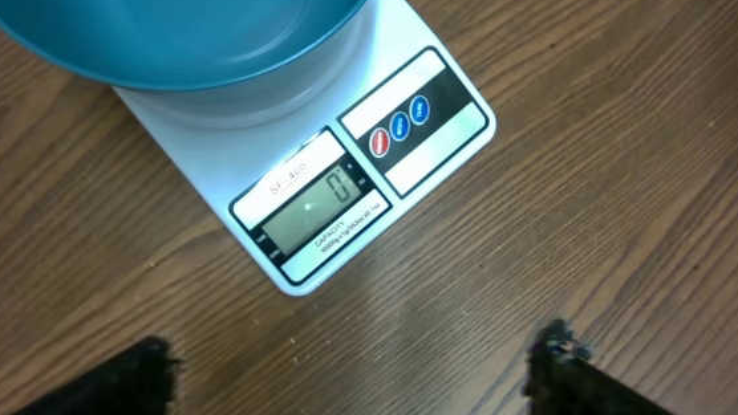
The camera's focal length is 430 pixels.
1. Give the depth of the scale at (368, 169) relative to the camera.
About 23.0 cm.
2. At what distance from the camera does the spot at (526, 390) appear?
Around 24.5 cm.
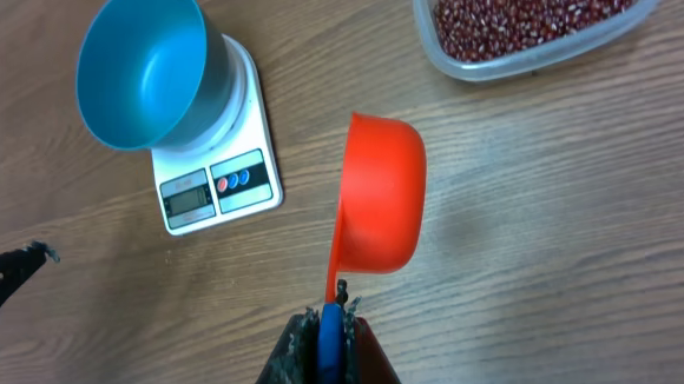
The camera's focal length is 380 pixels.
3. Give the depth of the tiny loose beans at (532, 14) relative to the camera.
About 29.2 cm.
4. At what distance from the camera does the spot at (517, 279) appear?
Around 32.0 cm.
